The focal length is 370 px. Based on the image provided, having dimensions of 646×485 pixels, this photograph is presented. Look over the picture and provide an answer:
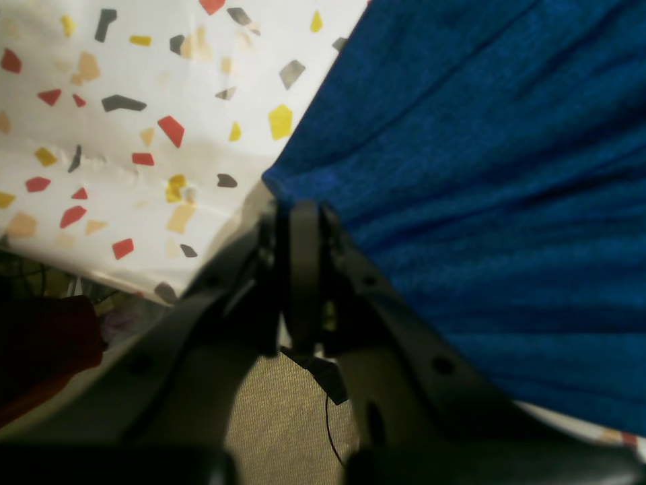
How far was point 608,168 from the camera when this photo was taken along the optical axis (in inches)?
6.19

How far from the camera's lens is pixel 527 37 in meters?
0.155

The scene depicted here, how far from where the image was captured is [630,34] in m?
0.154

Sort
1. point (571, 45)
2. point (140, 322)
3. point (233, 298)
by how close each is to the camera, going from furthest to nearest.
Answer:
point (140, 322) → point (571, 45) → point (233, 298)

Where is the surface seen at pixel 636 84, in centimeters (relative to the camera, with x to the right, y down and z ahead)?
(12.5, -6.3, 15.5)

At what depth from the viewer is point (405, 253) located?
6.27 inches

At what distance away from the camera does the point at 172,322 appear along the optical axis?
7.1 cm

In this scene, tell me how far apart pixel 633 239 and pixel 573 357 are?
53mm

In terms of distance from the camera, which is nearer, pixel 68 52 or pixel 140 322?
pixel 68 52

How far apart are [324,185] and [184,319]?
0.326 feet

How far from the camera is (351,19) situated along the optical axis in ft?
0.513

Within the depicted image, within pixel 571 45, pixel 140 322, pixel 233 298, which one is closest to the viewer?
pixel 233 298

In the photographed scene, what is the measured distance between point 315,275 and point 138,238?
0.302 ft

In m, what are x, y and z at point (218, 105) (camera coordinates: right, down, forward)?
(-0.047, -0.061, 0.159)

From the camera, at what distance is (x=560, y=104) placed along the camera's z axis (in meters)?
0.156

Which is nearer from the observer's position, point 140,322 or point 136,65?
point 136,65

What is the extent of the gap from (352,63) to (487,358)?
0.446 ft

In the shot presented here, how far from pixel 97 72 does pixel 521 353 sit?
0.724 feet

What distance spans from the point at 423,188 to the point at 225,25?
0.366ft

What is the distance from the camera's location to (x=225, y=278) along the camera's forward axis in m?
0.085

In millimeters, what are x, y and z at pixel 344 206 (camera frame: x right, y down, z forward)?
(9, -15, 155)

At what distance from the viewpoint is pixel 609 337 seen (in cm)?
15.7

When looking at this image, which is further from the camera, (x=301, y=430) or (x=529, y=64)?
(x=301, y=430)
